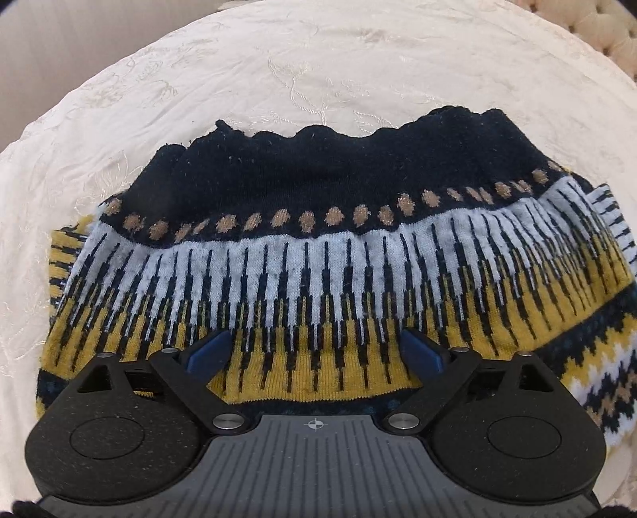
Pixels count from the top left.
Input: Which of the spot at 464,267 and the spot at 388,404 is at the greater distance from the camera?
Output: spot at 464,267
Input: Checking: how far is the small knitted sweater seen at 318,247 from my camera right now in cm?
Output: 12.7
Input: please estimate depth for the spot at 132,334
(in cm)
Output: 11.6
